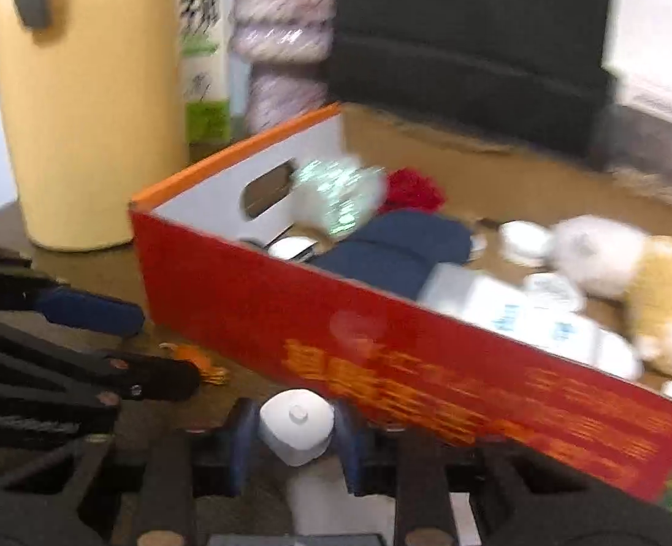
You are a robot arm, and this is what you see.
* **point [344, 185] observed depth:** 28.4 cm
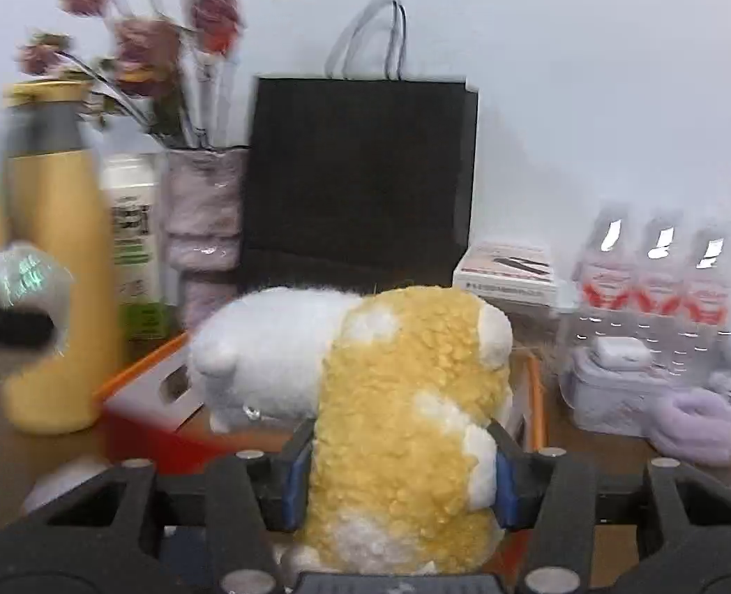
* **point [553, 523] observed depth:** 6.8 cm
